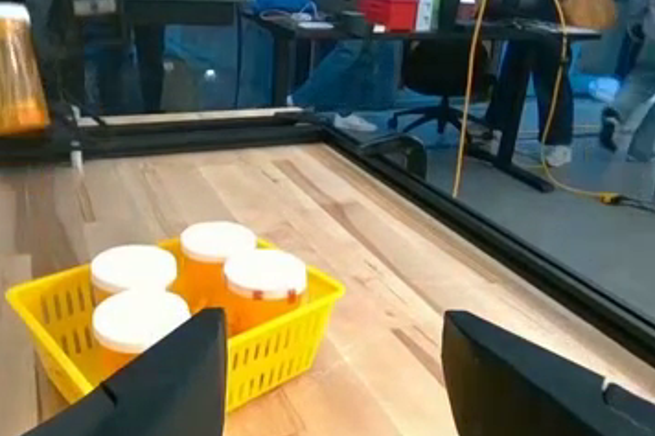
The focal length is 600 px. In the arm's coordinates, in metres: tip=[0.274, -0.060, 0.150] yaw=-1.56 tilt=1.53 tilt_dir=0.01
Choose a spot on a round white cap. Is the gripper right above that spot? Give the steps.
Round white cap: pixel (265, 273)
Where the gripper would land: below the image
Offset right in the image ≈ -0.020 m
Offset up in the image ≈ 0.195 m
Image right, in the arm's axes = (cos(yaw), sin(yaw)) = (cos(-1.56), sin(-1.56)) = (0.011, -1.000)
Image up, in the arm's axes = (-sin(yaw), cos(yaw)) = (1.000, 0.011)
Move = offset right * image right + offset up * image up = -0.020 * (0.011, -1.000) + 0.195 * (1.000, 0.011) = (0.195, 0.022) m
Goal = tip + move = (0.274, -0.060) + (0.195, 0.022) = (0.469, -0.038) m
Length of the move = sqrt(0.195^2 + 0.022^2) = 0.196 m
Lined up (within 0.02 m)? 0.196 >= 0.02, so no
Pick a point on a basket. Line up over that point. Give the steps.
Basket: pixel (273, 348)
Where the gripper would land: below the image
Offset right in the image ≈ -0.015 m
Offset up in the image ≈ 0.173 m
Image right, in the arm's axes = (cos(yaw), sin(yaw)) = (cos(-1.56), sin(-1.56)) = (0.011, -1.000)
Image up, in the arm's axes = (-sin(yaw), cos(yaw)) = (1.000, 0.011)
Move = offset right * image right + offset up * image up = -0.015 * (0.011, -1.000) + 0.173 * (1.000, 0.011) = (0.173, 0.017) m
Goal = tip + move = (0.274, -0.060) + (0.173, 0.017) = (0.447, -0.043) m
Length of the move = sqrt(0.173^2 + 0.017^2) = 0.174 m
Lined up to begin with (within 0.02 m)? 0.174 >= 0.02, so no
